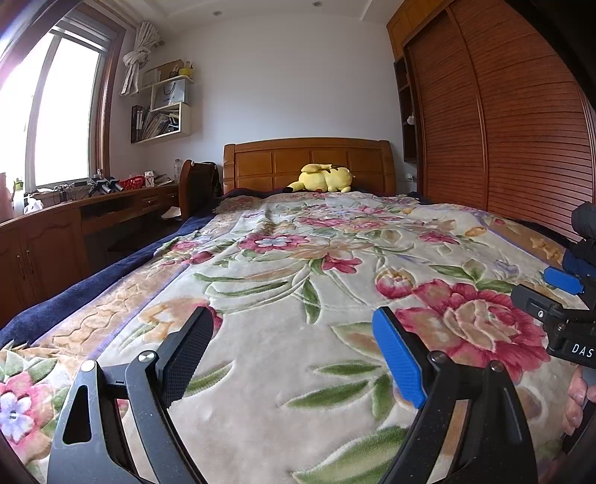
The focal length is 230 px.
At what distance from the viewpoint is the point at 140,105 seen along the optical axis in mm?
1441

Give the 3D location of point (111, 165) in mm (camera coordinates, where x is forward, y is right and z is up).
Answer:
(1297, -1412, 664)

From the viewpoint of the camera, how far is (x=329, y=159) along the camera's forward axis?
5.691ft

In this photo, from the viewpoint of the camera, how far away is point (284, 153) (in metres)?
1.73

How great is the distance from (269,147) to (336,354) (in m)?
1.77

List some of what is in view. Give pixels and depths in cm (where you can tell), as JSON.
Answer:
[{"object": "floral blanket", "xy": [298, 261], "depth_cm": 51.5}, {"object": "wooden headboard", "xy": [309, 160]}, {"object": "yellow plush toy", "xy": [324, 179], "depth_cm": 153.4}, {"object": "wooden wardrobe", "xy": [503, 130]}, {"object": "desk", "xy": [93, 209]}, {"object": "chair", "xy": [196, 186], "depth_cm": 119.6}]

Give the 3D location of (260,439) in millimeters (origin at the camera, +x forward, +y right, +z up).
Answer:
(134, -25, -150)

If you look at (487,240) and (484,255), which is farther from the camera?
(487,240)

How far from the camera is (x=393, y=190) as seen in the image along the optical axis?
1.76 metres

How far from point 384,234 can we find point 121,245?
1.35 meters

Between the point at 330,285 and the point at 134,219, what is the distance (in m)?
1.50

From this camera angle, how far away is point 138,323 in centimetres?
28.5

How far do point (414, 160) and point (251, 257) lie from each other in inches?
68.11

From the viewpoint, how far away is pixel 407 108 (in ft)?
5.10

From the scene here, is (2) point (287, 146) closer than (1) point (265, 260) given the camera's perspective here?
No

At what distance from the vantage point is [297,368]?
0.710ft

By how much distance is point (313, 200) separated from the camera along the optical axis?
138.5 centimetres

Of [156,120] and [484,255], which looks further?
[156,120]
